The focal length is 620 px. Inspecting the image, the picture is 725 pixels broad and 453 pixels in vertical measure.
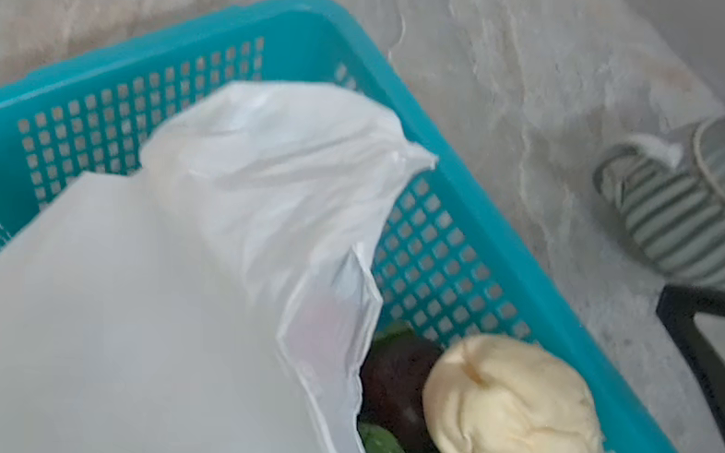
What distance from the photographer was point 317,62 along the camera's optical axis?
1.412 feet

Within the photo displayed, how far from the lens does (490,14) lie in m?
0.590

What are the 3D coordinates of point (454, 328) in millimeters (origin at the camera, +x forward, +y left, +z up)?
(399, -46, -55)

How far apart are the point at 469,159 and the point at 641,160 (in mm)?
113

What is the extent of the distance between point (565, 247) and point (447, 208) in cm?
15.6

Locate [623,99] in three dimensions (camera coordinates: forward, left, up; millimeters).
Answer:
(588, -192, 96)

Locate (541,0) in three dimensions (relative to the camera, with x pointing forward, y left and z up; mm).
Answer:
(616, -144, 185)

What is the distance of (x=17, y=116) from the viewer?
0.307 meters

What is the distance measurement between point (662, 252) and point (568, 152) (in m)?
0.087

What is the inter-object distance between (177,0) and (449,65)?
0.230 meters

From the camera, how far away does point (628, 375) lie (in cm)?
47.4

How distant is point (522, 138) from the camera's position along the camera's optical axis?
0.536 m

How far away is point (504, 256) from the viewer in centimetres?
35.8

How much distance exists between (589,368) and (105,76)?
283 millimetres

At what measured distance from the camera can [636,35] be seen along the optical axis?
0.631 m

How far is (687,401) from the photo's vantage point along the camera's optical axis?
479mm

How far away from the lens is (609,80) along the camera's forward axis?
0.592m
